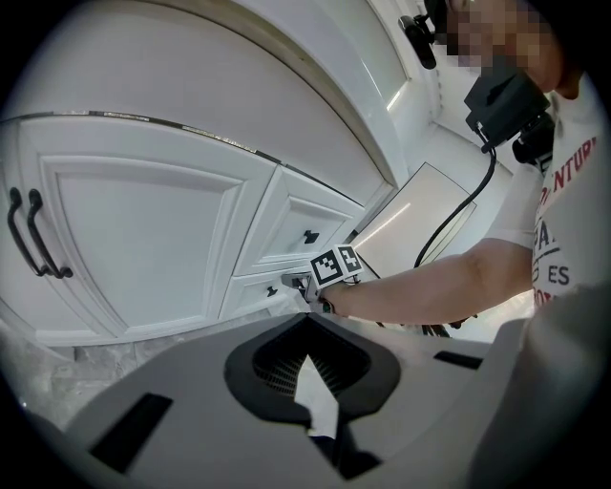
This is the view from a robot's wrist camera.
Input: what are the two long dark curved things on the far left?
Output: they're handles on the white cabinet doors.
Input: Next, the distance between the surface at (391, 272) and the spot at (250, 290).
Output: 1980 mm
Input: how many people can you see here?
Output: there's one person in view.
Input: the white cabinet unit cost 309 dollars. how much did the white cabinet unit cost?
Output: it cost 309 dollars.
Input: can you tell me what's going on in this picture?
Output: a person in a white printed t-shirt is reaching toward white kitchen-style cabinets with a device marked with black and white square patterns, seen from a wide-angle camera above a grey gripper.
